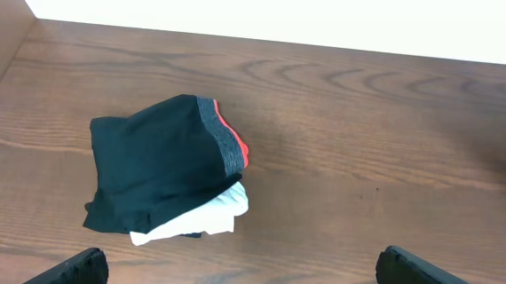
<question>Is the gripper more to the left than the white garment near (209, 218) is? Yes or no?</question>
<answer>no</answer>
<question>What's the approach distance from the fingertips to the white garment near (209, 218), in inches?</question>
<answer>12.4 in</answer>
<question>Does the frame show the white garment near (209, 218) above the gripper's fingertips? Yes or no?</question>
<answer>yes</answer>
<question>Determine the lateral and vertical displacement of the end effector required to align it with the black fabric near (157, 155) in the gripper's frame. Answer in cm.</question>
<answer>13.4 cm to the left, 11.9 cm down</answer>
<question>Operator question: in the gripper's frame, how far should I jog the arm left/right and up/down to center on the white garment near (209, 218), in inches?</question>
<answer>2.2 in to the left, 8.9 in down</answer>
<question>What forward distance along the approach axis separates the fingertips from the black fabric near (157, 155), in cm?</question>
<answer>33.4 cm</answer>
